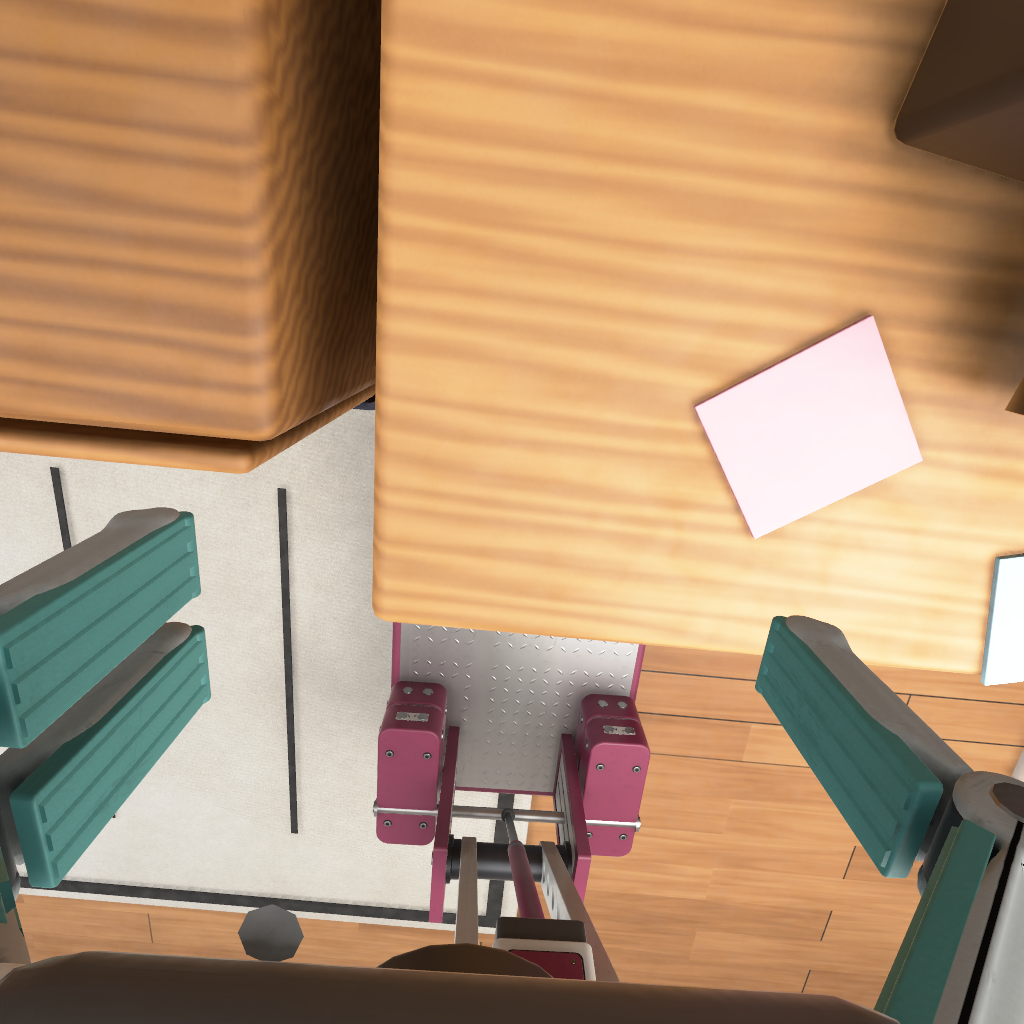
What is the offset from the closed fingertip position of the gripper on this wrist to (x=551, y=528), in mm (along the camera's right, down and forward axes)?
(27, -17, 194)

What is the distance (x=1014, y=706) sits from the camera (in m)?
1.582

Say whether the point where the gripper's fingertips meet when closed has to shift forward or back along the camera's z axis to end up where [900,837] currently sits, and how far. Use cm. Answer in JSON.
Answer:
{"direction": "back", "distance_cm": 4.3}

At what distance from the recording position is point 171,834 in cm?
176.7

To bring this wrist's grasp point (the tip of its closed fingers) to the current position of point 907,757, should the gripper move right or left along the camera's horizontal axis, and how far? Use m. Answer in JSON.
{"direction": "right", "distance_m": 0.064}

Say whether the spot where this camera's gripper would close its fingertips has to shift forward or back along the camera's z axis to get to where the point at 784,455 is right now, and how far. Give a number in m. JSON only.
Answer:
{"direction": "forward", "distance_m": 0.174}

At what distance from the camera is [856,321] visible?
0.938ft

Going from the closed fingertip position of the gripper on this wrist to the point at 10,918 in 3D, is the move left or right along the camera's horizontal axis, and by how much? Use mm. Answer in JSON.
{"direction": "left", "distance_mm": 36}

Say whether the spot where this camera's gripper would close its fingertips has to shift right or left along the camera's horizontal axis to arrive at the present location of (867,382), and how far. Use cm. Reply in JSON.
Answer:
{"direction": "right", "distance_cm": 17.7}

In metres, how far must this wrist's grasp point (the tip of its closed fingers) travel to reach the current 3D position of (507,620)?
0.216

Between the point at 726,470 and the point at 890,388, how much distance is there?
85mm

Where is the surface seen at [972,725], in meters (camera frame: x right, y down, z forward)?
(1.224, 0.567, 1.604)

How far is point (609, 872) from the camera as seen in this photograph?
5.908 feet

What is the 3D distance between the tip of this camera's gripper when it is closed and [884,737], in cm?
7.4

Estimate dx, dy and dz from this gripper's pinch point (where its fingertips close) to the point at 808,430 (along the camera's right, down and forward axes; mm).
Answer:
(153, -66, 170)

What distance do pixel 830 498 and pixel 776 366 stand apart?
7.6cm

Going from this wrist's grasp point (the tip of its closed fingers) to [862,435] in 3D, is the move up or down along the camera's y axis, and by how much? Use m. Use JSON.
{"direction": "up", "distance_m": 0.063}

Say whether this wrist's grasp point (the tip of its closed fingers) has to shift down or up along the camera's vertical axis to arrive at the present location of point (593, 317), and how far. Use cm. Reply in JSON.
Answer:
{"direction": "up", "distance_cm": 11.8}

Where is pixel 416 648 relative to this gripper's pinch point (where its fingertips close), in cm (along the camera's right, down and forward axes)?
(-19.5, 26.2, 113.8)

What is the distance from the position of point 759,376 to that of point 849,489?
0.256ft
